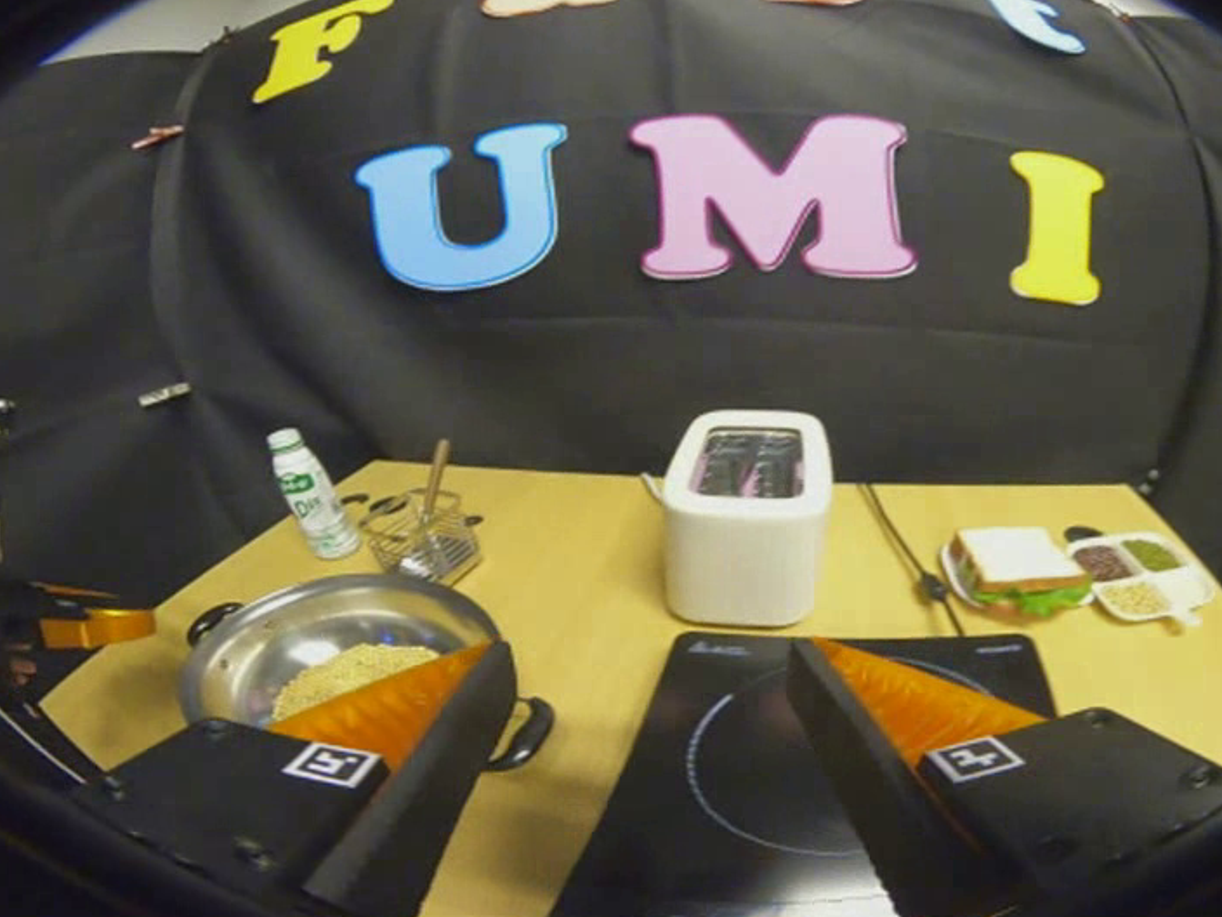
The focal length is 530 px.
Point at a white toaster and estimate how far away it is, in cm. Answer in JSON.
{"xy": [747, 516], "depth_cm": 33.6}
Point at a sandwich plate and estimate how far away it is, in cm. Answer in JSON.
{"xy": [1012, 568], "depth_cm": 35.3}
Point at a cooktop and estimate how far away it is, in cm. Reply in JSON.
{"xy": [735, 778], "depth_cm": 23.6}
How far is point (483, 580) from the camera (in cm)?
48.2
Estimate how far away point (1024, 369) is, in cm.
60.6
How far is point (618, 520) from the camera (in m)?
0.58
